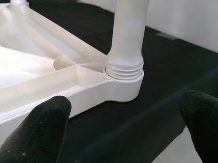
Looking at this photo, what's the depth of pixel (136, 73)?
22.6 centimetres
What's the distance from my viewpoint to pixel (5, 93)?
17.9 centimetres
Checking: how far is pixel (104, 97) from my camera right now?
23.1 centimetres
